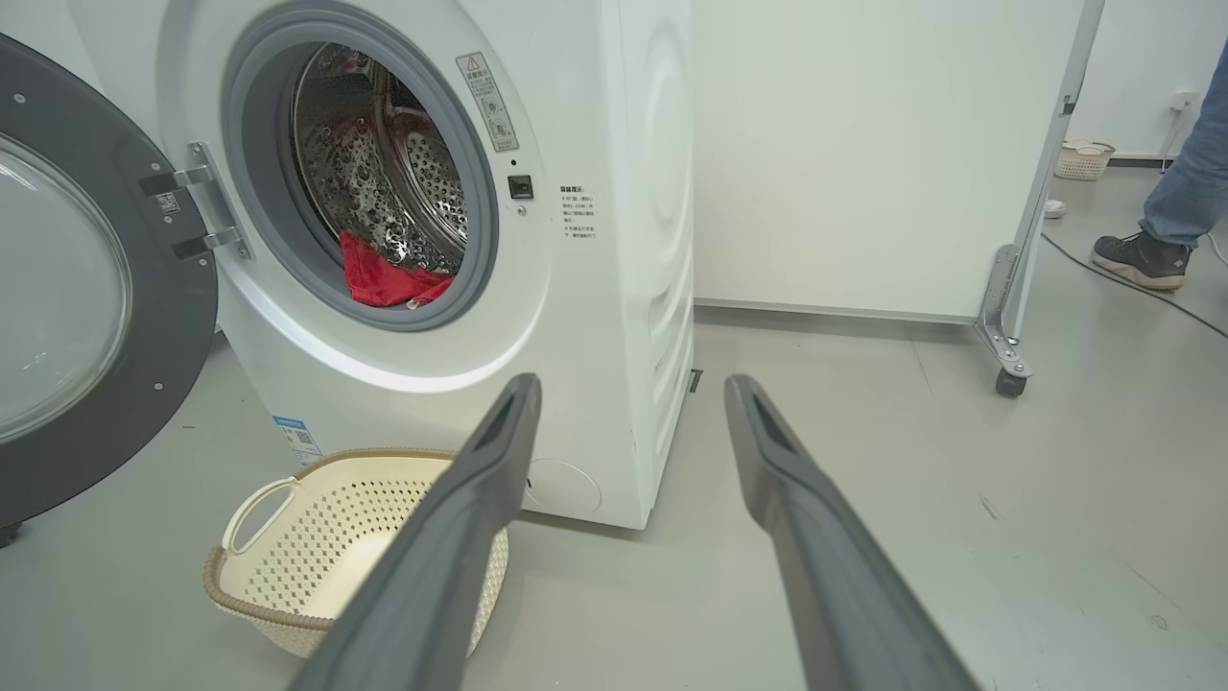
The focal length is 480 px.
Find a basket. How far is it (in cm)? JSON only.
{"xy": [283, 579], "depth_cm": 54.7}
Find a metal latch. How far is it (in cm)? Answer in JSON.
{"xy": [198, 176], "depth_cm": 51.1}
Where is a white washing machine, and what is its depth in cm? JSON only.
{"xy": [534, 89], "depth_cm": 37.0}
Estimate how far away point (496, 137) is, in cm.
41.5
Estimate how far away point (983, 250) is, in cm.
86.5
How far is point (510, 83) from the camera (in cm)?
37.6
